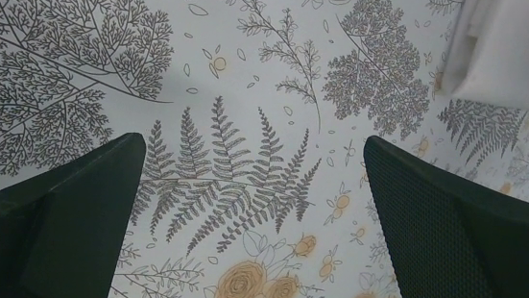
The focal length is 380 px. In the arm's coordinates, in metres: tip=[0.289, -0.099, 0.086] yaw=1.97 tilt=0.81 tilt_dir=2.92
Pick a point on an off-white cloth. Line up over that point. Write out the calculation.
Off-white cloth: at (508, 59)
Spot straight below the gripper: (186, 104)
Gap right in the picture: about 0.284 m
Gap up in the picture: about 0.008 m
Picture right, in the arm's axes = (cos(yaw), sin(yaw)) = (cos(1.97), sin(1.97)) = (-0.389, 0.921)
Picture up, in the arm's axes = (-sin(yaw), cos(yaw)) = (-0.921, -0.389)
Move = gap right * picture right + gap up * picture up = 0.284 * (-0.389, 0.921) + 0.008 * (-0.921, -0.389) = (-0.118, 0.258) m
New position = tip + move = (0.289, -0.099) + (-0.118, 0.258) = (0.171, 0.159) m
Length of the move = sqrt((-0.118)^2 + 0.258^2) = 0.284 m
Lined up to begin with (within 0.02 m)? 0.284 >= 0.02, so no
